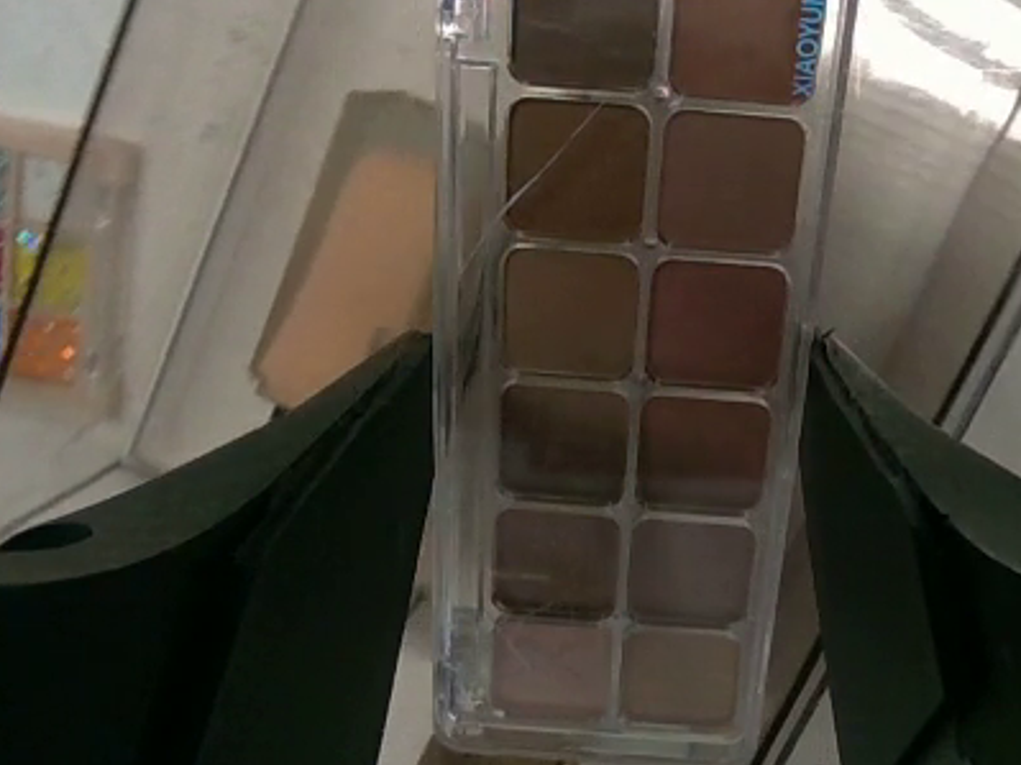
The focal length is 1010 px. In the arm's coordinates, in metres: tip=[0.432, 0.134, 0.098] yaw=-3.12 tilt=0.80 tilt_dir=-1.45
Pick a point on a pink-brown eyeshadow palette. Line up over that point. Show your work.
Pink-brown eyeshadow palette: at (641, 339)
Where the gripper would land: (621, 359)
Error right in the image ≈ 0.004 m
Error up in the image ≈ 0.005 m
Image right, in the arm's axes = (cos(yaw), sin(yaw)) = (cos(-3.12), sin(-3.12)) = (-1.000, -0.022)
Image up, in the arm's axes = (-sin(yaw), cos(yaw)) = (0.022, -1.000)
Move = error right · image right + error up · image up = 0.004 · (-1.000, -0.022) + 0.005 · (0.022, -1.000) = (-0.004, -0.005) m
New position = tip + move = (0.432, 0.134) + (-0.004, -0.005) = (0.428, 0.129) m
Distance to move = √((-0.004)² + (-0.005)²) = 0.006 m
Lined up before moving (within 0.02 m)? 0.006 < 0.02, so yes
